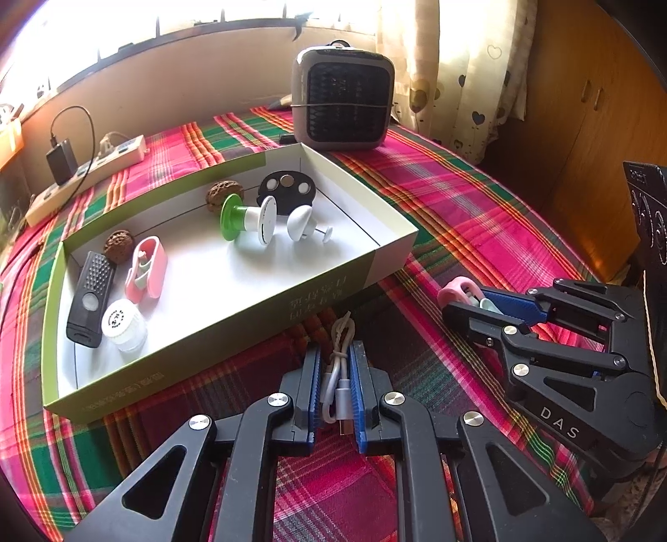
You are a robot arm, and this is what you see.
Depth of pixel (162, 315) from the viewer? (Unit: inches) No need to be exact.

roughly 5 inches

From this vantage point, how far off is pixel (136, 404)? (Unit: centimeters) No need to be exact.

roughly 10 centimeters

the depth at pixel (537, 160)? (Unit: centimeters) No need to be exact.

roughly 61 centimeters

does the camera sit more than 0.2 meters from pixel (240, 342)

no

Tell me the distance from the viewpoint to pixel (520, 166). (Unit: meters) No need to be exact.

roughly 0.68 meters

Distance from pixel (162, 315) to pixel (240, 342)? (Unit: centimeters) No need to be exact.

roughly 6 centimeters

